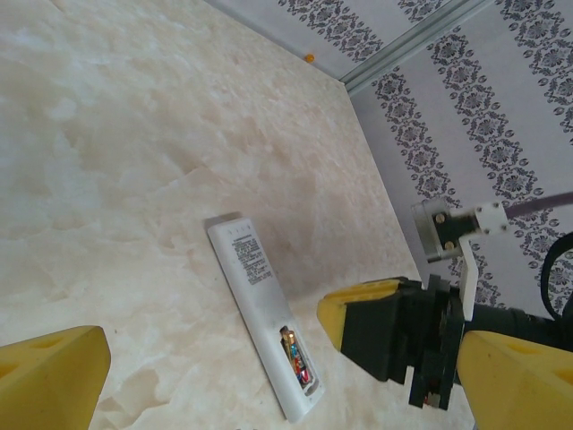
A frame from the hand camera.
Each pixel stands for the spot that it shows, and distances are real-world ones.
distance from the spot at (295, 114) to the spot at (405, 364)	39.9 centimetres
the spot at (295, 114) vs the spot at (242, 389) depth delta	25.6 centimetres
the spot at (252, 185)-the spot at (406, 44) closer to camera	The spot at (252, 185)
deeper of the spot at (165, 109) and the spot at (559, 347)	The spot at (165, 109)
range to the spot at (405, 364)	23.3 centimetres
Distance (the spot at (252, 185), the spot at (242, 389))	20.4 centimetres
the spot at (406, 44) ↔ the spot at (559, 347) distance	70.9 centimetres
